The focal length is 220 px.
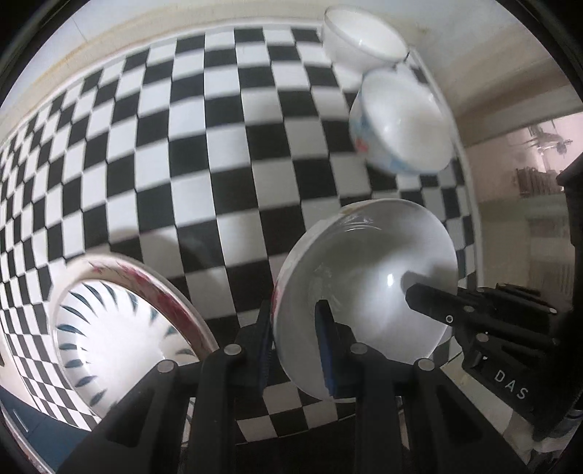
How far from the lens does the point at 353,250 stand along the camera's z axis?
15.9 cm

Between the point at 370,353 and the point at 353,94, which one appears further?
the point at 353,94

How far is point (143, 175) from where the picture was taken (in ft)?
0.554

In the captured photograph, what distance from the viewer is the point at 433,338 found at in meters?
0.142

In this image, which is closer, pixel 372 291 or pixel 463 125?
pixel 372 291

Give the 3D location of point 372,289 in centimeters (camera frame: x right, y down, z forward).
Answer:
(5.9, 3.2, 16.4)

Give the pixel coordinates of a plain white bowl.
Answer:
[360, 37]

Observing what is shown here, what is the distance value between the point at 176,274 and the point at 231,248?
0.187 feet

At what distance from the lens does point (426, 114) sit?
18.2cm

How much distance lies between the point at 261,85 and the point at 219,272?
0.641 ft

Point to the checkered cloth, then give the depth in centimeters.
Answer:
[218,145], 18.5 centimeters

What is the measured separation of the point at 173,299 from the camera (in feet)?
0.488

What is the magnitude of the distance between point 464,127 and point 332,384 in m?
0.505

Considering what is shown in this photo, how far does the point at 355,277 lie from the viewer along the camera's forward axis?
0.536 feet

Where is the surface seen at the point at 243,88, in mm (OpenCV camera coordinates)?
(-54, -166, 187)

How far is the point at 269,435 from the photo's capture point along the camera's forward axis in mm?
207

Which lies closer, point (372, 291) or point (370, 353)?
point (370, 353)

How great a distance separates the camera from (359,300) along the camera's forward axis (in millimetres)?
165
